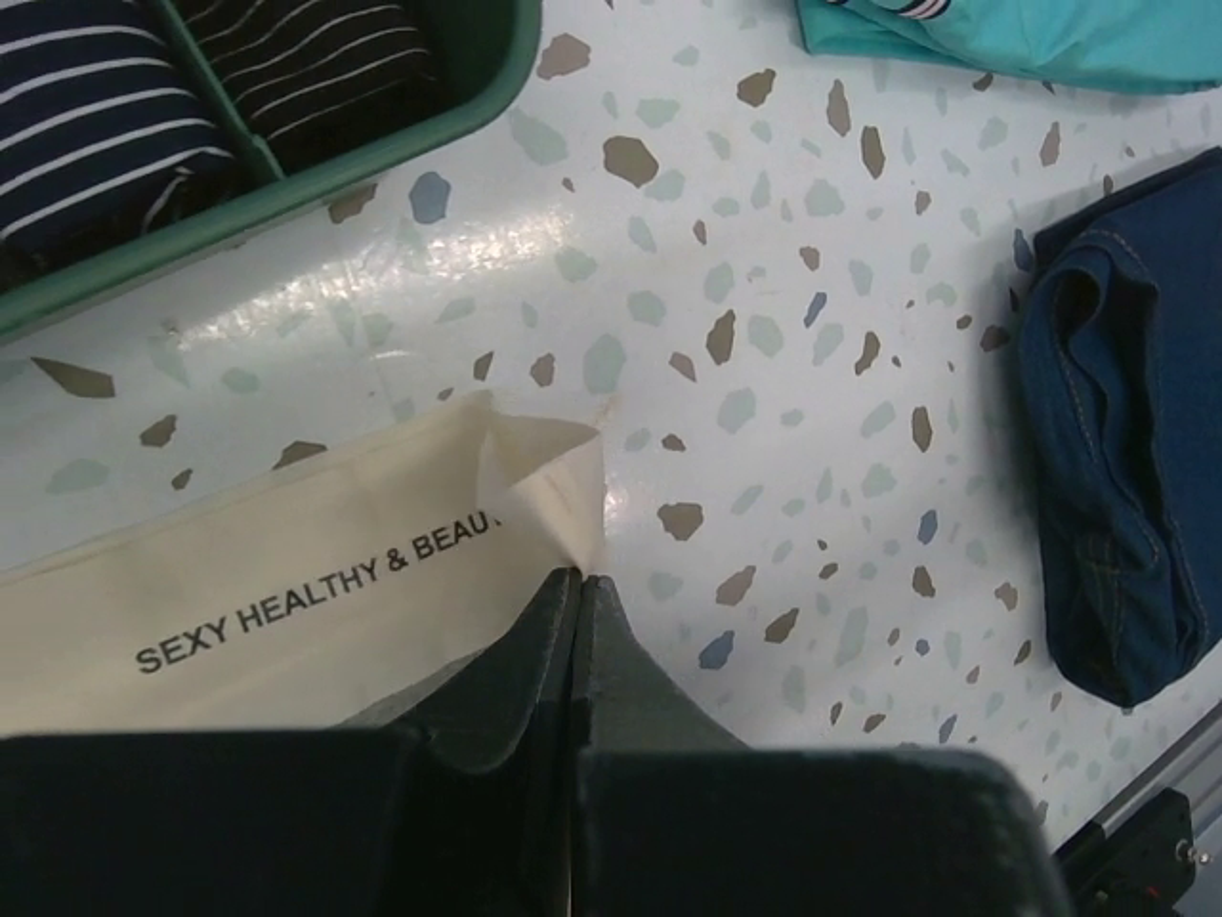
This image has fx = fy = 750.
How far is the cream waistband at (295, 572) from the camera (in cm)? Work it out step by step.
True span ≈ 7.7 cm
Endpoints: (259, 478), (351, 717)
Span in pixels = √((351 − 259)² + (717 − 478)²) = 256 px
Depth = focal length × true span / span in pixels = 750 × 7.7 / 256 = 22.6 cm
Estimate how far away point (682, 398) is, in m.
0.27
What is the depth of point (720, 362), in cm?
27.8
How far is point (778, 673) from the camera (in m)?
0.31
